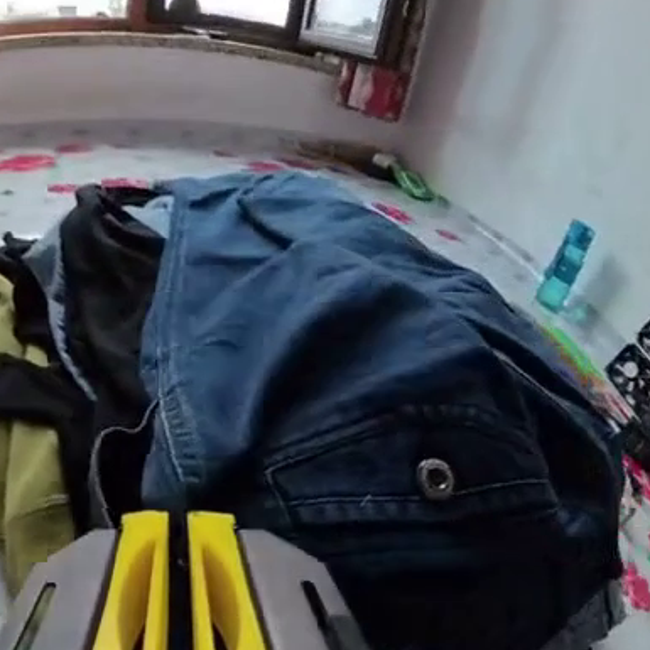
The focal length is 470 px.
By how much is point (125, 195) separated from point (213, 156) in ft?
2.960

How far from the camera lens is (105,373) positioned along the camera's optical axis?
0.371 metres

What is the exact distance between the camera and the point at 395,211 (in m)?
1.455

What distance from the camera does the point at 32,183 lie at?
3.247ft

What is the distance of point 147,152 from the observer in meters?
1.346

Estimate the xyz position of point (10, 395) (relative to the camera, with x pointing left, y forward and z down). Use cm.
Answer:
(26.3, 34.6, 4.4)

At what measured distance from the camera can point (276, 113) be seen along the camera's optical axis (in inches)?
66.22

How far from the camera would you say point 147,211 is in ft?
1.867

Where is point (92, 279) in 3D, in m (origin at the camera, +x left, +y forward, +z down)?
(0.229, 0.461, -0.059)

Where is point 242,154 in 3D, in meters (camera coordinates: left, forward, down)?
(0.228, 1.557, -0.557)

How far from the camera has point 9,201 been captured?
2.876 feet

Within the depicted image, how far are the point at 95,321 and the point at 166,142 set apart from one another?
1.259 metres

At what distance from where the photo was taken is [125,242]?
1.643 feet

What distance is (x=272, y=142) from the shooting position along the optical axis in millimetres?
1730
